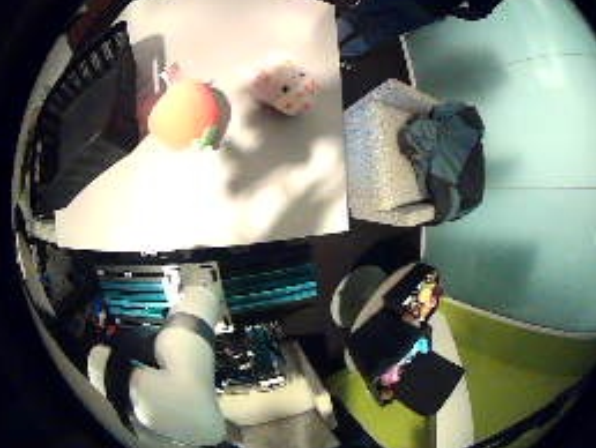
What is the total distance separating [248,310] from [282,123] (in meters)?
0.453

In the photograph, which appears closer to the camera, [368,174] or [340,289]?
[368,174]

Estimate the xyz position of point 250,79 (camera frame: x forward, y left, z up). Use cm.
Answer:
(30.1, 11.9, 31.2)

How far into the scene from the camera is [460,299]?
1.298 metres

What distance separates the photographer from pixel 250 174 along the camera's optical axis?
1.112 feet

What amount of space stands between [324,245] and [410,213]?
0.690 m

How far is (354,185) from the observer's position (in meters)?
1.115

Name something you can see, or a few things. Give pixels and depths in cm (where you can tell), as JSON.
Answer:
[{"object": "black box", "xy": [421, 359]}, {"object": "small toy", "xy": [285, 86], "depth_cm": 25.7}, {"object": "grey upholstered chair", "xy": [380, 162], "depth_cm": 83.0}, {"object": "orange toy", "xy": [185, 114], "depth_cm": 20.3}]

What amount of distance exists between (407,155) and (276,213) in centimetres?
93.4

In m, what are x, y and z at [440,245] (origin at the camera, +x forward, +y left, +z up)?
(1.553, -1.583, -0.296)

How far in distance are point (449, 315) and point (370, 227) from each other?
4.309ft

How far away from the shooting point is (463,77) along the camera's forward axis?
0.804 metres

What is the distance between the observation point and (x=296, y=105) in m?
0.287

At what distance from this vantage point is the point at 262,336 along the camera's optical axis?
52.4 cm

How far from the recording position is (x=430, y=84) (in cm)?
119.6

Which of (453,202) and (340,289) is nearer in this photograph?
(453,202)

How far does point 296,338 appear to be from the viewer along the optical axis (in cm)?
132.5

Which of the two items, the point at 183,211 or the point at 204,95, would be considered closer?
the point at 204,95
